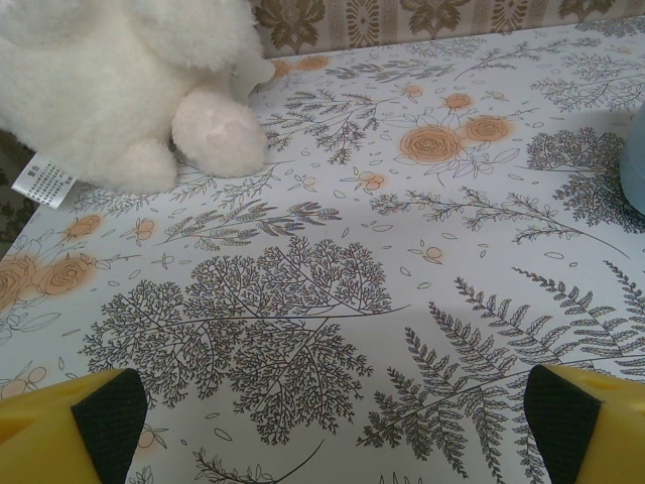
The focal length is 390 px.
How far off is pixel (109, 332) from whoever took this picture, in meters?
~0.200 meters
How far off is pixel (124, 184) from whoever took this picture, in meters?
~0.260 meters
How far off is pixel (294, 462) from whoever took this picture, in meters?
~0.151 meters
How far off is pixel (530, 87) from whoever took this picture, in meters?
~0.293 meters
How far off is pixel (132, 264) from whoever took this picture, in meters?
~0.228 meters
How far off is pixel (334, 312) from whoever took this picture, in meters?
~0.192 meters
